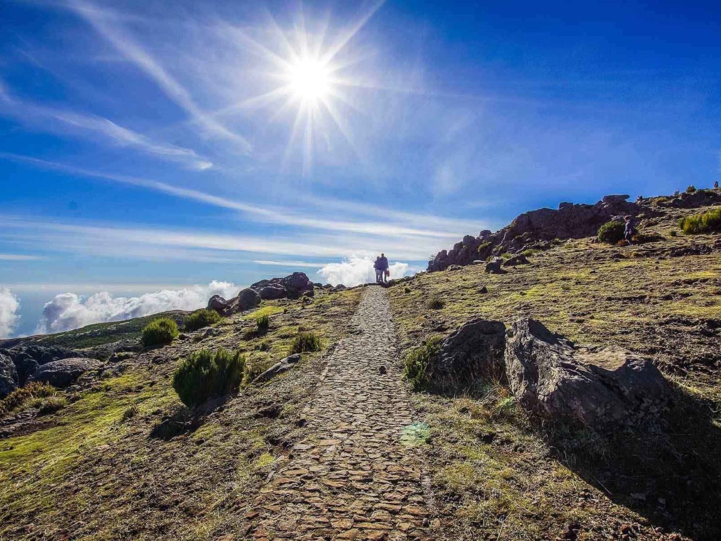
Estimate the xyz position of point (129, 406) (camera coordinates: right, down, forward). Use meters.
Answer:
(-7.80, 4.62, 11.57)

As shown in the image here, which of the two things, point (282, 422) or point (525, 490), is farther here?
point (282, 422)

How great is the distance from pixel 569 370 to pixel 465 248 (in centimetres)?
5662

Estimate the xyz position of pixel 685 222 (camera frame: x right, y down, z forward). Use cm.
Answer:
(2442, -359, 2475)

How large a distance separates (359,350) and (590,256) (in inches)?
836

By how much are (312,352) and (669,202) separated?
50.5m

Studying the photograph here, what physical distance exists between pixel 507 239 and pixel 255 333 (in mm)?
42291

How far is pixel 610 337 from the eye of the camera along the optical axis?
9166mm

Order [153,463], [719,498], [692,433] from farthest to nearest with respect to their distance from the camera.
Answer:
[153,463] > [692,433] > [719,498]

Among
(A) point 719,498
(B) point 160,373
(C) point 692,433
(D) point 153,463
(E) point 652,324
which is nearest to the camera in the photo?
(A) point 719,498

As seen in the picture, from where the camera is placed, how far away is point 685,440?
5085 millimetres

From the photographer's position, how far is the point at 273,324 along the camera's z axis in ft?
75.4

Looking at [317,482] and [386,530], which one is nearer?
[386,530]

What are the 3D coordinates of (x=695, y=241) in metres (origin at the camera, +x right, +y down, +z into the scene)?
(20.97, -1.80, 20.58)

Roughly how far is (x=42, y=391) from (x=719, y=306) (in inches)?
943

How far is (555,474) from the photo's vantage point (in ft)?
17.0

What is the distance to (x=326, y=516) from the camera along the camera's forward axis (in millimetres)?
4744

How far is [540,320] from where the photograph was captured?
12.4 metres

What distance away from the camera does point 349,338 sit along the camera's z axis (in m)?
16.7

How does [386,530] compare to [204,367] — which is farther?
[204,367]

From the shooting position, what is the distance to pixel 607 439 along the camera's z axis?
544 centimetres

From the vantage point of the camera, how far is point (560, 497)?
467 centimetres

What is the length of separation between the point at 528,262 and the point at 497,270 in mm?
2966
